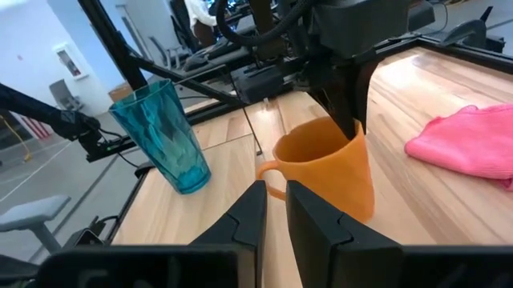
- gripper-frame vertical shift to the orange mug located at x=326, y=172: Down: 0.047 m
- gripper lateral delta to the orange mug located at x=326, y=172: Right: 0.053 m
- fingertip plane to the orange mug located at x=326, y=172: 0.110 m
